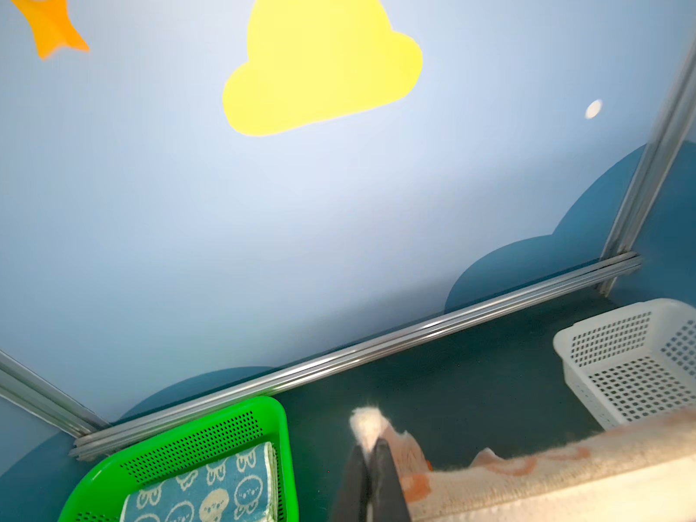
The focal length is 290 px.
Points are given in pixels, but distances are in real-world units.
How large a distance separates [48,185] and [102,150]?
0.263 feet

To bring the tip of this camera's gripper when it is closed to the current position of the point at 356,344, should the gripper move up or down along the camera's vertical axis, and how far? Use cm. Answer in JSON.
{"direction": "down", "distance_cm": 11.7}

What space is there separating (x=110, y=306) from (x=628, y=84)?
0.875 m

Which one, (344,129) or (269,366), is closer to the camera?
(344,129)

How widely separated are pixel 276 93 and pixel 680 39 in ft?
1.923

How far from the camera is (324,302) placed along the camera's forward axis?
58.4 cm

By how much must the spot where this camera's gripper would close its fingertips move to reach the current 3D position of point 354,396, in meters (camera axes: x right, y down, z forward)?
(0.009, 0.208, 0.504)

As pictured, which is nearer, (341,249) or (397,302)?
(341,249)

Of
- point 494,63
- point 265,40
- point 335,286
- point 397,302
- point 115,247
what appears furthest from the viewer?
point 397,302

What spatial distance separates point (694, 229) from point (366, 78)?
0.628 meters

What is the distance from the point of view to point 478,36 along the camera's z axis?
0.364 meters

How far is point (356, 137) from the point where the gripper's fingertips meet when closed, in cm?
38.3

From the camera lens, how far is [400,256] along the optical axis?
1.815ft

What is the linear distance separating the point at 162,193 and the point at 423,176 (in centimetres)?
37.2

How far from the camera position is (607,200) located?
55.0cm

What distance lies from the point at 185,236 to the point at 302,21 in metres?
0.306

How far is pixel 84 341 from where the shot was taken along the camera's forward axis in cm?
52.2

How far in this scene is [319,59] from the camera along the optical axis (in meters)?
0.353

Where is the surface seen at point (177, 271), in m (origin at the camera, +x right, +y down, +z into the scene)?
(-0.267, 0.017, 0.480)

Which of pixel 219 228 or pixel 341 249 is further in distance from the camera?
pixel 341 249

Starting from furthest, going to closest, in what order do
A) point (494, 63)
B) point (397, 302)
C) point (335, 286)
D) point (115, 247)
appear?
point (397, 302)
point (335, 286)
point (115, 247)
point (494, 63)

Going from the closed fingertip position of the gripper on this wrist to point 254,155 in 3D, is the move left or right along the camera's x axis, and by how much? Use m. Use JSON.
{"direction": "left", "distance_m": 0.128}

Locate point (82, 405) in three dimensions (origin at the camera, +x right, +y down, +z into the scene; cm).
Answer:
(-51.8, 26.5, 60.0)

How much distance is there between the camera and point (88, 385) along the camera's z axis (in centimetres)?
57.9

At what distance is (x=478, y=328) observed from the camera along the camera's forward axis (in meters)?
0.643

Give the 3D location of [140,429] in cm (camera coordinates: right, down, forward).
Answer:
(-40.0, 30.6, 58.4)

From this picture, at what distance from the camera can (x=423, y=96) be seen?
15.52 inches
